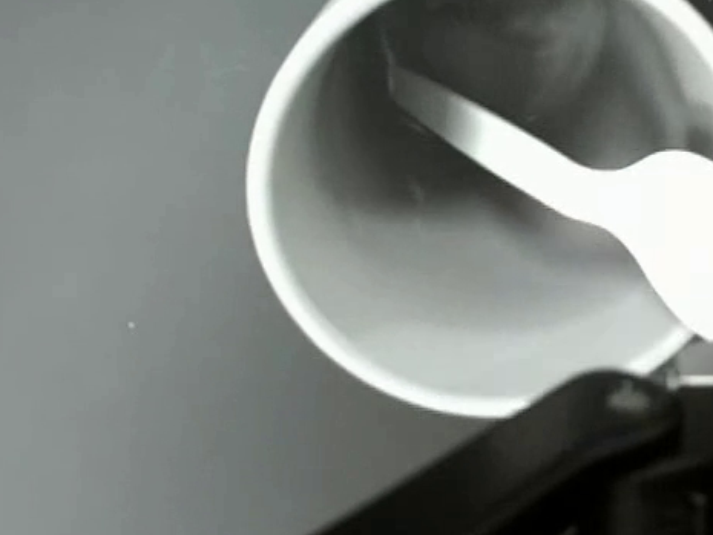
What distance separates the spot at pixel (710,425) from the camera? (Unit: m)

0.121 metres from the camera.

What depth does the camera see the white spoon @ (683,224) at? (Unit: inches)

Approximately 7.0 inches.

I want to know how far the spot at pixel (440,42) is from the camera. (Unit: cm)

Its depth is about 29.8 centimetres.

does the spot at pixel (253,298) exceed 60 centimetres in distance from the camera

No.

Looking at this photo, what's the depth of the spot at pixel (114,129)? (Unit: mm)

The spot at pixel (114,129) sits about 352 millimetres away.

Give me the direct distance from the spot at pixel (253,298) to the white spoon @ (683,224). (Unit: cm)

About 20.8 centimetres apart.

